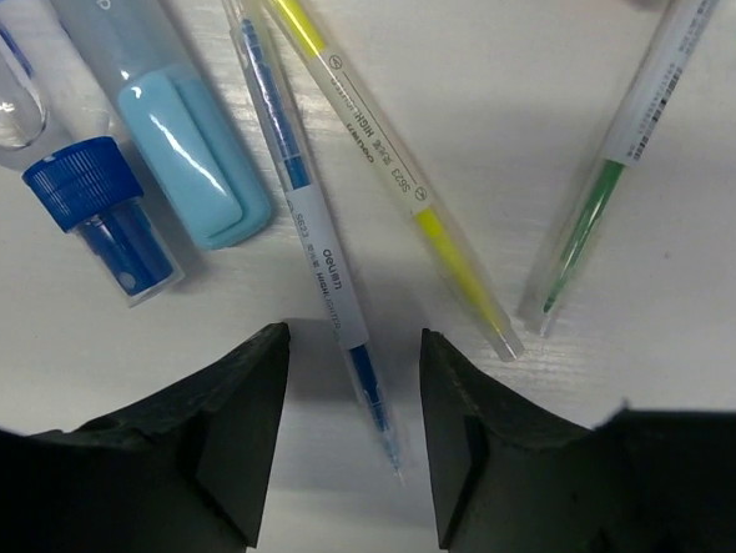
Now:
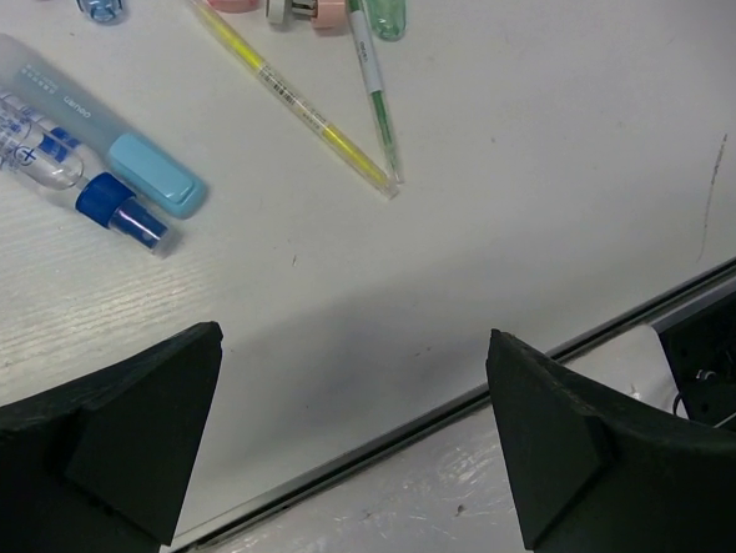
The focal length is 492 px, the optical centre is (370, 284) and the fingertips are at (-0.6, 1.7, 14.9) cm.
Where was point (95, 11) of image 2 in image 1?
out of view
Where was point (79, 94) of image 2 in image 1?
out of view
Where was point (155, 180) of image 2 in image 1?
[181, 185]
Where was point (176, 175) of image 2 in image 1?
[221, 188]
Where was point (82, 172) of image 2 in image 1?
[47, 124]
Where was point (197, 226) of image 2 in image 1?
[237, 265]
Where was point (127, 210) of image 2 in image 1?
[116, 221]
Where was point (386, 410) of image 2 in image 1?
out of view
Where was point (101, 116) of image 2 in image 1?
[137, 14]
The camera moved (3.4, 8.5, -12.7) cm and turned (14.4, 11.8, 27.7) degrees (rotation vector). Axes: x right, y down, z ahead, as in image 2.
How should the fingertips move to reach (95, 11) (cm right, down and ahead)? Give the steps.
Same point in image 1: out of view, so can't triangulate
Depth ≈ 24.3 cm
Right of the camera ≈ -13.8 cm
Down from the camera ≈ -13.7 cm
From the fingertips = (right, down, depth) − fingertips = (-13.8, -13.7, 24.3) − (-0.6, 1.7, 14.9) = (-13.2, -15.4, 9.4) cm
Between the fingers? no
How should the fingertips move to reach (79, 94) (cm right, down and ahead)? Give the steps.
Same point in image 1: out of view, so can't triangulate
Depth ≈ 24.0 cm
Right of the camera ≈ -14.4 cm
Down from the camera ≈ -9.4 cm
From the fingertips = (right, down, depth) − fingertips = (-14.4, -9.4, 24.0) − (-0.6, 1.7, 14.9) = (-13.8, -11.1, 9.1) cm
Between the fingers? no
